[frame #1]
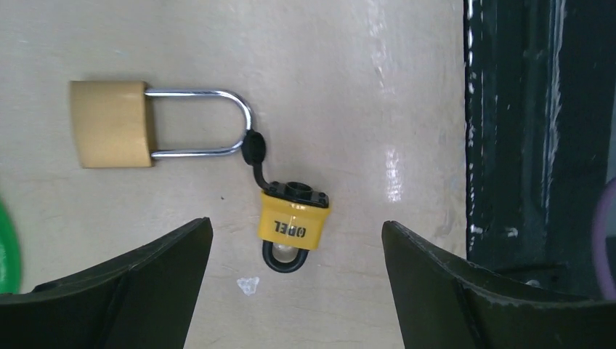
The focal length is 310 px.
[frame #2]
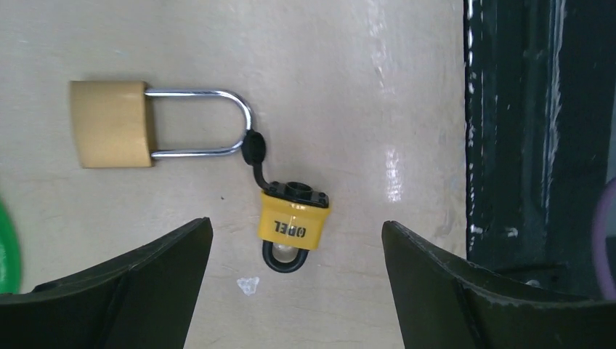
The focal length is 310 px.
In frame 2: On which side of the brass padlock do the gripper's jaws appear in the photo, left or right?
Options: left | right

right

